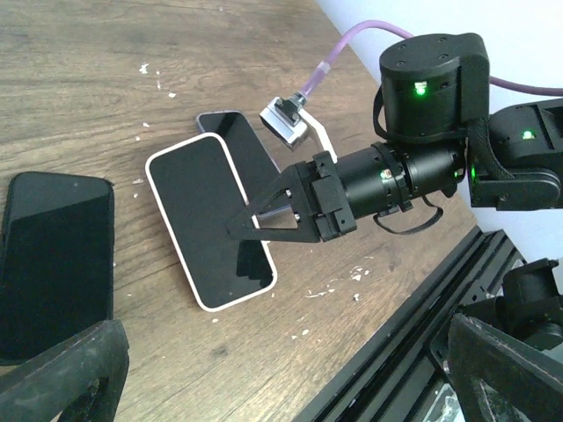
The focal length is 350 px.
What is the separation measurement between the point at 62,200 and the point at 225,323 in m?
0.18

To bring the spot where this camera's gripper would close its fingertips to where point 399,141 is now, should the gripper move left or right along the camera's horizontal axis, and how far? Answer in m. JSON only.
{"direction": "right", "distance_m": 0.087}

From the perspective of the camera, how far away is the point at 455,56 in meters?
0.22

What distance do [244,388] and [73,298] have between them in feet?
0.52

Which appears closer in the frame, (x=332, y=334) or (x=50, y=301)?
(x=50, y=301)

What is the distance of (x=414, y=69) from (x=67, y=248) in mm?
287

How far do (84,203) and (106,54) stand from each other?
0.21 metres

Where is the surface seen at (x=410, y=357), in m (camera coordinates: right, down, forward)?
(0.152, 0.174, 0.416)

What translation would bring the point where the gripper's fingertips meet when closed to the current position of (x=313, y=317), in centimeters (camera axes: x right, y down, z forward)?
(3.0, 7.8, 27.9)

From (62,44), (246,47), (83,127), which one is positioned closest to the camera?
(83,127)

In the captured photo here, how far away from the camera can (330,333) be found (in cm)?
37.5

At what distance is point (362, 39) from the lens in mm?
777

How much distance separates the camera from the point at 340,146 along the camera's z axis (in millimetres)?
552

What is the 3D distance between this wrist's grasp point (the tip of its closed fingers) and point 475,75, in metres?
0.21

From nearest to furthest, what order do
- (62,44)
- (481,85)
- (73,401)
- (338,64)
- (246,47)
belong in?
(73,401)
(481,85)
(62,44)
(246,47)
(338,64)

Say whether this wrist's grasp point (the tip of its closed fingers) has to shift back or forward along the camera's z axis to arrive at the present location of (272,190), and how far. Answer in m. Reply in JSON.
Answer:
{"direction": "forward", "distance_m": 0.191}

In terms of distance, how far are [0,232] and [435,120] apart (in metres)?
0.33

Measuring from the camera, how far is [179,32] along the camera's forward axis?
1.579ft

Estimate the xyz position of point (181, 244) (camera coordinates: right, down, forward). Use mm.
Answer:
(-91, 27, 301)

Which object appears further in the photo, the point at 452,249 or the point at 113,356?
the point at 452,249

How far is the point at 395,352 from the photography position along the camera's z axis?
41.3 cm

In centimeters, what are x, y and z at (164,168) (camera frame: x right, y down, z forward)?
(-10.6, -4.0, 30.5)

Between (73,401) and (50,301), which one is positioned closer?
(73,401)

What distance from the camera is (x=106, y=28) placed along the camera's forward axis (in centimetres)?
41.4

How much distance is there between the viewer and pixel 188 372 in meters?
0.28

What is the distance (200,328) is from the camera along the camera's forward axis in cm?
30.7

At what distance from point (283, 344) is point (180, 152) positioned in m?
0.21
